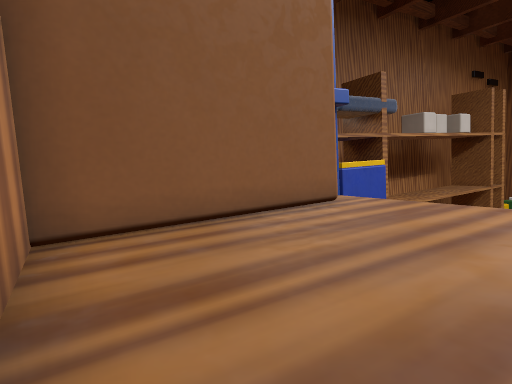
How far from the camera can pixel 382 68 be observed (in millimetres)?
4753

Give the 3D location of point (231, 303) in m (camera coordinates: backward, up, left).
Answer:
(-0.149, -0.052, 0.011)

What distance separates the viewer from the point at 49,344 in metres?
0.122

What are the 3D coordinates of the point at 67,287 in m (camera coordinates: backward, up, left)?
(-0.182, -0.054, 0.108)

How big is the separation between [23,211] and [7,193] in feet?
0.244

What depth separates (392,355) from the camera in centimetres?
10.4

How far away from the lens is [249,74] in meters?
0.383

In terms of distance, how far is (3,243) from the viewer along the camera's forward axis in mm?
172

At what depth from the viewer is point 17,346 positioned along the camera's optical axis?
12.2 centimetres

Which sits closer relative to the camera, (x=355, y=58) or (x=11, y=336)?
(x=11, y=336)

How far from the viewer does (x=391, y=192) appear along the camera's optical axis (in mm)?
5011

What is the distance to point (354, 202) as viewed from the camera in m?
0.449

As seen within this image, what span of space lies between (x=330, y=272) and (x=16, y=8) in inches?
12.80

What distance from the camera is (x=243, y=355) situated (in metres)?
0.108

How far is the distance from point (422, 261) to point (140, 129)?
274 millimetres

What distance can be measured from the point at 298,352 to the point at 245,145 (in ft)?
0.984

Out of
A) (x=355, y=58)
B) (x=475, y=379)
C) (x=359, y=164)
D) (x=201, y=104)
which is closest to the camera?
(x=475, y=379)

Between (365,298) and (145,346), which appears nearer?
(145,346)

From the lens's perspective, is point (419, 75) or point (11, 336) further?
point (419, 75)

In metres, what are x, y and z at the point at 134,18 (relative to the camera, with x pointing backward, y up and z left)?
(-0.314, 0.171, 0.120)

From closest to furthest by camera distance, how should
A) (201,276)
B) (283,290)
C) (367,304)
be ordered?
1. (367,304)
2. (283,290)
3. (201,276)

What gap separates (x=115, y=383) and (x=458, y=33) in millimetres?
7081

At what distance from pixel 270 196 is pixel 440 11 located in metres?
5.870
